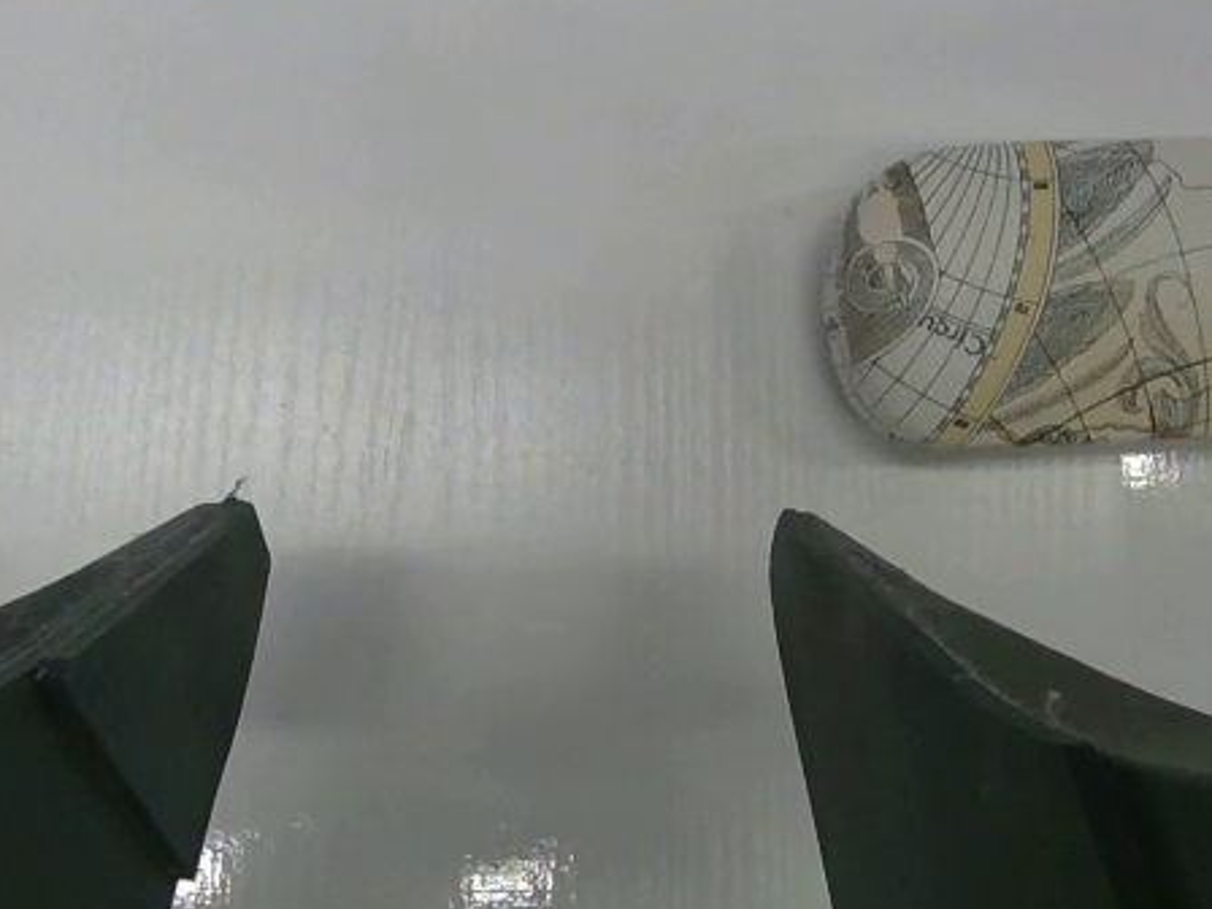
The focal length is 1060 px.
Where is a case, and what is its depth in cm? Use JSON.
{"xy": [1129, 293], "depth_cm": 19.7}
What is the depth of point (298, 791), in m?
0.20
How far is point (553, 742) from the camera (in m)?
0.21
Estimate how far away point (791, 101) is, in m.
0.23
